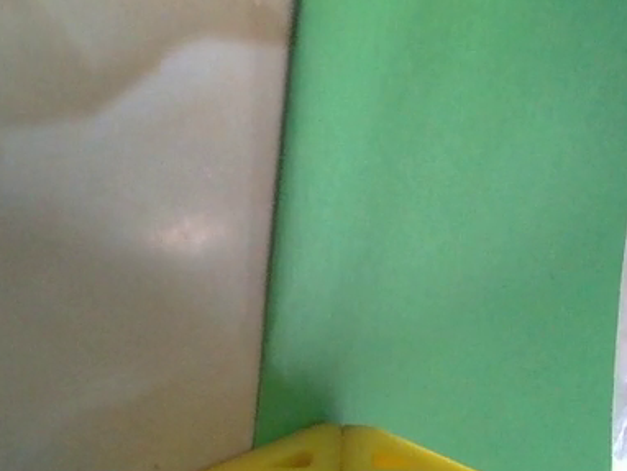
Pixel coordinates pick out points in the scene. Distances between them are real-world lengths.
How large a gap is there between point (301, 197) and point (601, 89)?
71 millimetres

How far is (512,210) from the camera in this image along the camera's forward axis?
4.19 inches

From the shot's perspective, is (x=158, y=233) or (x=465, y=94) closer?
(x=158, y=233)

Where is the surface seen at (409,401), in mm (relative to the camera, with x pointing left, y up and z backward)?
(-16, -27, -104)

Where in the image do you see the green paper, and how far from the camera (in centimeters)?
[460,204], 9.5 centimeters

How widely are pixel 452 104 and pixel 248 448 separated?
0.171ft

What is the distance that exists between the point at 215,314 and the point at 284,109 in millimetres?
23

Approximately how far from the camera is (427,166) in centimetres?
8.6

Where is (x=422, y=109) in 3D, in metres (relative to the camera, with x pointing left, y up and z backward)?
(-0.014, 0.016, -0.081)

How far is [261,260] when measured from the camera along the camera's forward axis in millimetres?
72

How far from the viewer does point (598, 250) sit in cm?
13.7

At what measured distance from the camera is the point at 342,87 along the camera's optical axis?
0.071 metres

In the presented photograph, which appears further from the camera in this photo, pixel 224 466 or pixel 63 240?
pixel 224 466

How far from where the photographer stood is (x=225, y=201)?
6.6cm

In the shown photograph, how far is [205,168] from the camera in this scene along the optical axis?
2.47 inches

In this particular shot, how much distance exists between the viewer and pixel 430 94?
3.21 inches

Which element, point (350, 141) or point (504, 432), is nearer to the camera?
point (350, 141)

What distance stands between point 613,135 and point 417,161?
6.0 centimetres
